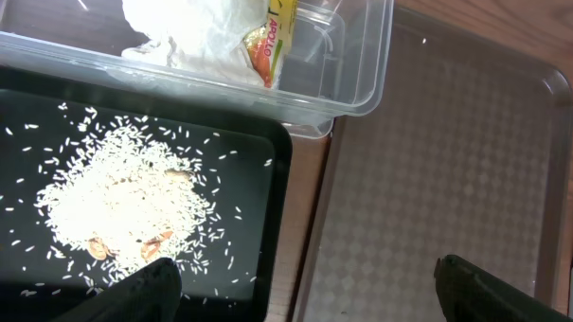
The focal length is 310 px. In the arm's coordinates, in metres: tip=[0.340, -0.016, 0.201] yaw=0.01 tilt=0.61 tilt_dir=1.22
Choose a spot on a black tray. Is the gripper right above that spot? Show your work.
Black tray: at (32, 92)
Where the gripper would land: (251, 222)
Gap right in the image: about -0.191 m
Gap up in the image: about 0.112 m
Image right, in the arm's axes = (cos(yaw), sin(yaw)) = (cos(0.01), sin(0.01)) = (1.000, 0.010)
Image up, in the arm's axes = (-sin(yaw), cos(yaw)) = (-0.010, 1.000)
Move = gap right * image right + gap up * image up = -0.191 * (1.000, 0.010) + 0.112 * (-0.010, 1.000) = (-0.192, 0.110) m
New position = tip + move = (0.340, -0.016) + (-0.192, 0.110) = (0.148, 0.094) m
Length of the move = sqrt((-0.192)^2 + 0.110^2) = 0.221 m
Lined up (within 0.02 m)? 0.221 >= 0.02, so no
